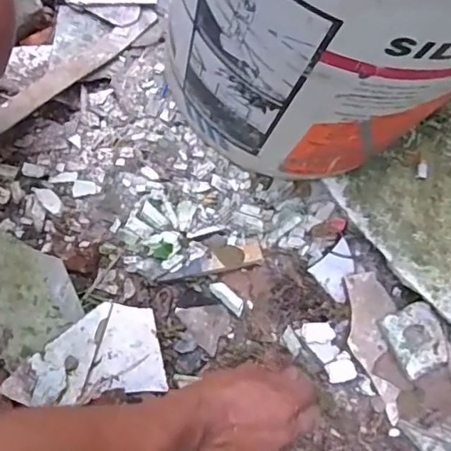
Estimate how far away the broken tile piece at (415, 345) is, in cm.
52.4
